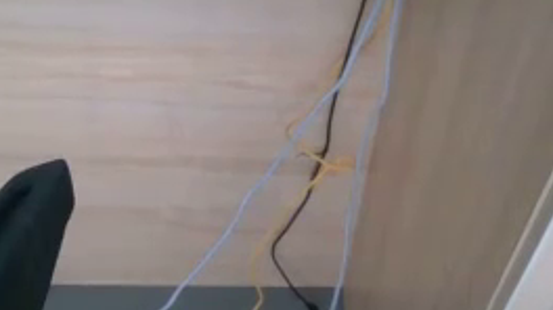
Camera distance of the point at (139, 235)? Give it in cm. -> 116.9 cm
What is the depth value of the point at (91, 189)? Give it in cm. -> 110.2 cm
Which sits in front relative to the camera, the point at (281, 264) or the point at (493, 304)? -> the point at (493, 304)
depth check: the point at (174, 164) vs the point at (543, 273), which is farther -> the point at (174, 164)
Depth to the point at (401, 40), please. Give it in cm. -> 87.0 cm
